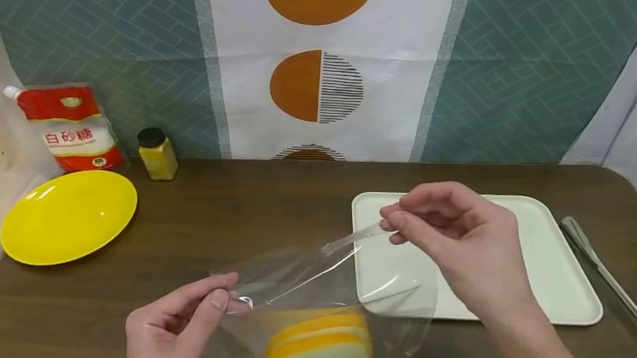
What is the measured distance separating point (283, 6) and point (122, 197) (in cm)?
41.4

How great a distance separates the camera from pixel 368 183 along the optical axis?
2.443ft

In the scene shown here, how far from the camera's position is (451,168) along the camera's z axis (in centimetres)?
77.4

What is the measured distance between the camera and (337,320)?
1.306 feet

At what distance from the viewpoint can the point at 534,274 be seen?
591 millimetres

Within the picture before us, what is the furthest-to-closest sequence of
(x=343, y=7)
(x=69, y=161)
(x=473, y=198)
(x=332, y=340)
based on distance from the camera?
(x=69, y=161) > (x=343, y=7) > (x=332, y=340) > (x=473, y=198)

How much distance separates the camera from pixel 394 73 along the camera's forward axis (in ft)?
2.023

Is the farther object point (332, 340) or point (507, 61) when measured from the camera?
point (507, 61)

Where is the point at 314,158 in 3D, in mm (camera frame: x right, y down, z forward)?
(-7, -43, 759)

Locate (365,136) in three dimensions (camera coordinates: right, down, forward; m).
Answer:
(0.082, -0.083, 0.713)

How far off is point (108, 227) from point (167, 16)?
359mm

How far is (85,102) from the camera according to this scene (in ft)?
2.020

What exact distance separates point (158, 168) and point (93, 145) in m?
0.120

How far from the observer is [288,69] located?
2.034ft

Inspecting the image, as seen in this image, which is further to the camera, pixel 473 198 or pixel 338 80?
pixel 338 80

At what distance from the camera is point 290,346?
38.8 cm

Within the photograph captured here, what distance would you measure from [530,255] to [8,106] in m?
0.819

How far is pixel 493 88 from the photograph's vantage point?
0.641 metres

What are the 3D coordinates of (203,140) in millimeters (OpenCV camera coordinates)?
(-206, -75, 711)

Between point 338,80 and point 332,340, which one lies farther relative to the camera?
point 338,80

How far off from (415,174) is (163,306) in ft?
1.782

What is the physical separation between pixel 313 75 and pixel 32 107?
1.453 feet

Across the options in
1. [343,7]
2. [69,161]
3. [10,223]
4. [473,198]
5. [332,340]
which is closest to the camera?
[473,198]
